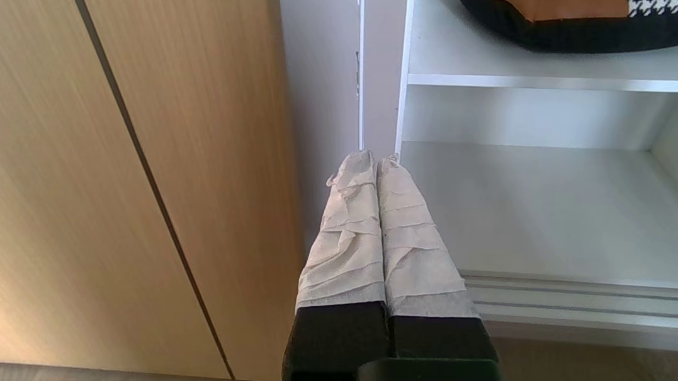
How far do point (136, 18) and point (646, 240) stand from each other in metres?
1.069

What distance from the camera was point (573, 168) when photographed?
107.7cm

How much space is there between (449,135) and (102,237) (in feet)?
2.933

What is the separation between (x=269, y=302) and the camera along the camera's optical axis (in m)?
0.633

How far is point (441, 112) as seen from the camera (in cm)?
109.8

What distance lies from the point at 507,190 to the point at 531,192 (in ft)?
0.188

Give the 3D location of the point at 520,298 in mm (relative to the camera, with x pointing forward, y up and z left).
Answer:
(834, -221, -367)

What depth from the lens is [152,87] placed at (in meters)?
0.389

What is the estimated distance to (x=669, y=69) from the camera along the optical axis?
1.927ft

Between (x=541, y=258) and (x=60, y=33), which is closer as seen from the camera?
(x=60, y=33)

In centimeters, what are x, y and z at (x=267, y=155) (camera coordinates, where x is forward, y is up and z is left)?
(43.7, 3.7, 7.7)

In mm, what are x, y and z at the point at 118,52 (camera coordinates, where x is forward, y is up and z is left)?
(368, 127, 203)

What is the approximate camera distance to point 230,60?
366 mm

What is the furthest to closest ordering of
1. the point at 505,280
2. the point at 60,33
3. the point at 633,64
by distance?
the point at 505,280
the point at 633,64
the point at 60,33

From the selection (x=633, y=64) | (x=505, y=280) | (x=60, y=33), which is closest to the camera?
(x=60, y=33)

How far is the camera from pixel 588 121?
1.119 meters

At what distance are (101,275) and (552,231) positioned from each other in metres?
0.907

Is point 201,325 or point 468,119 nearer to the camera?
point 201,325

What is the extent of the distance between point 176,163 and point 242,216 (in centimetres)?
10.1

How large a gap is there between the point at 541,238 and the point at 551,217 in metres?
0.073

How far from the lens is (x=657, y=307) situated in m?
0.840

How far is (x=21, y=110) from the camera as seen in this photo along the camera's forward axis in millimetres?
416

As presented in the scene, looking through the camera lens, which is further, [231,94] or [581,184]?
[581,184]
